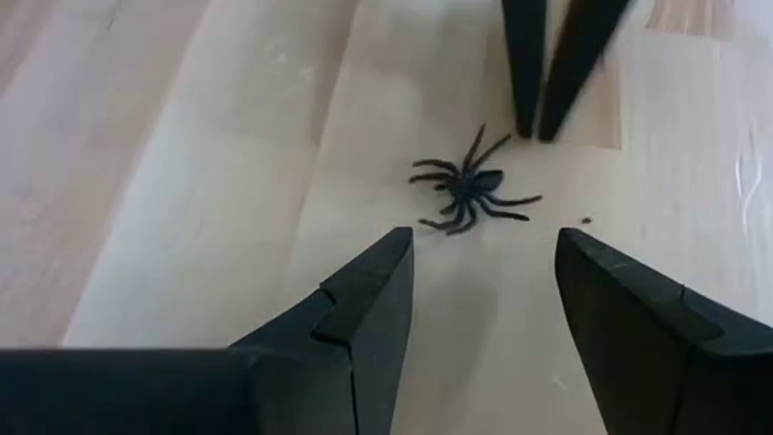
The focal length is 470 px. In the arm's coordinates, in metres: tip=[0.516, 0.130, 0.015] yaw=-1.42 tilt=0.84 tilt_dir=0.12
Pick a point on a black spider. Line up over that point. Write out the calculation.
Black spider: at (471, 184)
Where the gripper would land: (492, 271)
Offset right in the image ≈ -0.005 m
Offset up in the image ≈ 0.024 m
Image right, in the arm's axes = (cos(yaw), sin(yaw)) = (cos(-1.42), sin(-1.42)) = (0.150, -0.989)
Image up, in the arm's axes = (-sin(yaw), cos(yaw)) = (0.989, 0.150)
Move = offset right × image right + offset up × image up = -0.005 × (0.150, -0.989) + 0.024 × (0.989, 0.150) = (0.023, 0.009) m
Goal = tip + move = (0.516, 0.130) + (0.023, 0.009) = (0.539, 0.139) m
Length of the move = √(0.023² + 0.009²) = 0.025 m
Lined up already (within 0.02 m)? 0.025 ≥ 0.02, so no
